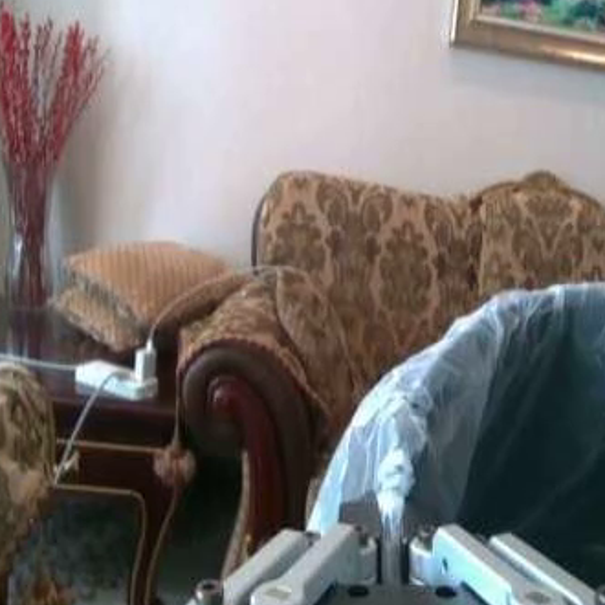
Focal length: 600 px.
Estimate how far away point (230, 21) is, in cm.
220.2
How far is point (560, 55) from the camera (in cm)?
229.1
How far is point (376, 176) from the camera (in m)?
2.308
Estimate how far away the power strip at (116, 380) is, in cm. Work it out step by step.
Actual size ≈ 21.8 cm
Edges: (76, 368), (155, 392)
Apparent size = sqrt((155 - 76)^2 + (392 - 368)^2) = 83 px
Distance = focal length * actual size / apparent size = 600 * 21.8 / 83 = 157.6 cm
